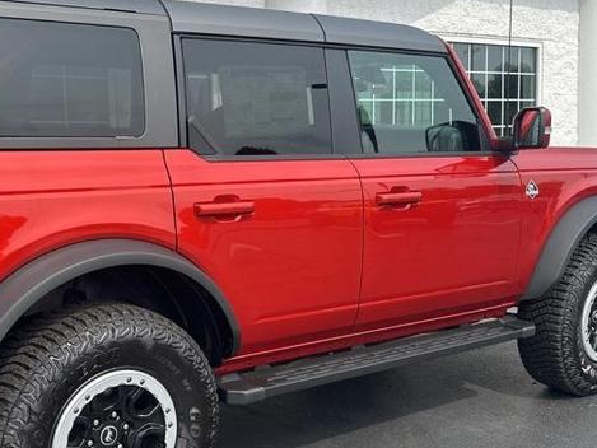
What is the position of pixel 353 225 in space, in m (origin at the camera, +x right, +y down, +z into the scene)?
(0.24, 0.01, 3.83)

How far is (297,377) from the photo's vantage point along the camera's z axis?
3635mm

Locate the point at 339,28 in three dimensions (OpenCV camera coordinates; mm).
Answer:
(190, -936, 4044)

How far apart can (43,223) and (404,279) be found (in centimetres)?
190

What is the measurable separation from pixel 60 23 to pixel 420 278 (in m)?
2.13

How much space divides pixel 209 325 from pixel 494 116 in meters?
8.78

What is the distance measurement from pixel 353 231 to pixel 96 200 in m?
1.30

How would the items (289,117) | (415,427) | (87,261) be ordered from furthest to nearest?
(415,427)
(289,117)
(87,261)

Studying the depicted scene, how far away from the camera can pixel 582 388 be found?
499 cm

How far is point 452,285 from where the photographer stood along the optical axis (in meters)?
4.36

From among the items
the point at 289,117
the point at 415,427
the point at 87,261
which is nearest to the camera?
the point at 87,261

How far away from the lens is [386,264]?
400cm

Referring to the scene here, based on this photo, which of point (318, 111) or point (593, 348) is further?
point (593, 348)

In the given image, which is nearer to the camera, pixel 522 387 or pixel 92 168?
pixel 92 168

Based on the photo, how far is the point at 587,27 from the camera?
484 inches

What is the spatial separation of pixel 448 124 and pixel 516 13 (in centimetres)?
781

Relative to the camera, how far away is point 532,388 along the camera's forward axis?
17.2 ft

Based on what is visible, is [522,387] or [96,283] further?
[522,387]

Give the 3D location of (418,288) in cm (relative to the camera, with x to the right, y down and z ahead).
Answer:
(58, 32, 420)

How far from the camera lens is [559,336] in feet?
15.8

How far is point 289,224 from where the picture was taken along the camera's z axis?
141 inches

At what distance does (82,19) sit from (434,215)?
1972 millimetres

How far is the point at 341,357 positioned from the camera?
13.0 feet
